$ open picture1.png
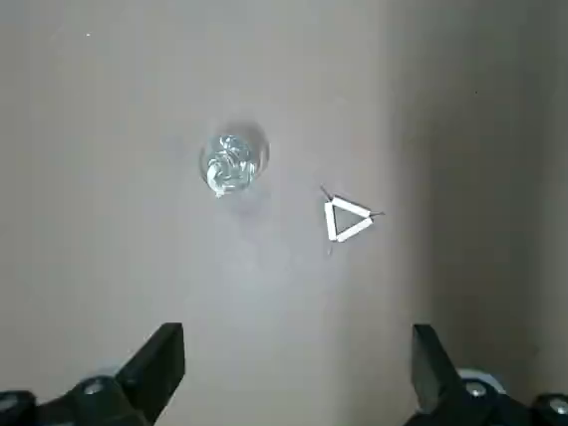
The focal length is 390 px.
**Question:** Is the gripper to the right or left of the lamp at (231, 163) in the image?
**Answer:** right

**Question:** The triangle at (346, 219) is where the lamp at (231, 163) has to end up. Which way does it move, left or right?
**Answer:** right

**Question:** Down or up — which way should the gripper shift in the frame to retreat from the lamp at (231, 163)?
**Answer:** down

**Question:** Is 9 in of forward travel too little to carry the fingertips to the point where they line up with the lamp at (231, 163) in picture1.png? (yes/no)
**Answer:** yes

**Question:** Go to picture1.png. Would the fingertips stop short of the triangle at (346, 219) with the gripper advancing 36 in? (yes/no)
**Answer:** no

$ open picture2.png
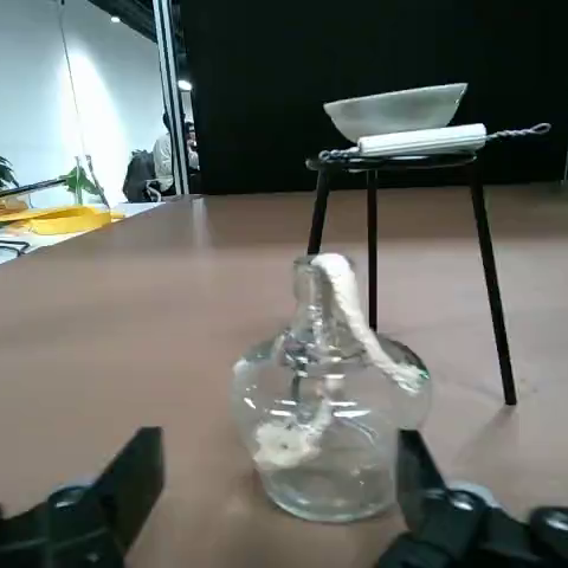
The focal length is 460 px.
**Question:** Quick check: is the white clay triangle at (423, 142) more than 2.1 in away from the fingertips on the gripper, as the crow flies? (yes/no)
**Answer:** yes

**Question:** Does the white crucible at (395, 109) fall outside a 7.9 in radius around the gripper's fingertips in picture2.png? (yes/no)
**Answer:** no

